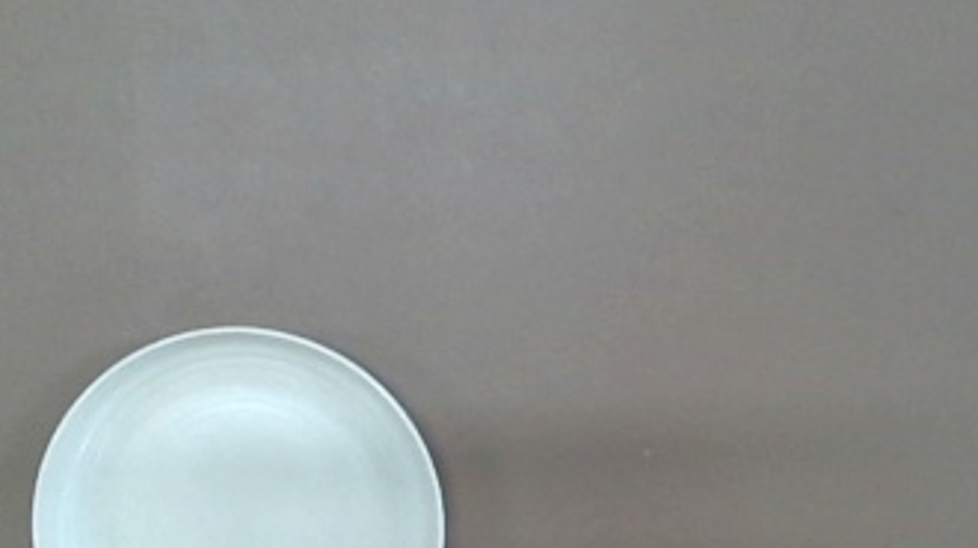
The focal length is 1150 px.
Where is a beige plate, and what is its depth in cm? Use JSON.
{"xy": [238, 528], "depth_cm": 57.2}
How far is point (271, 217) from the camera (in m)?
0.557
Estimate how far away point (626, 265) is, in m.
0.559
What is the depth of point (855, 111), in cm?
54.9
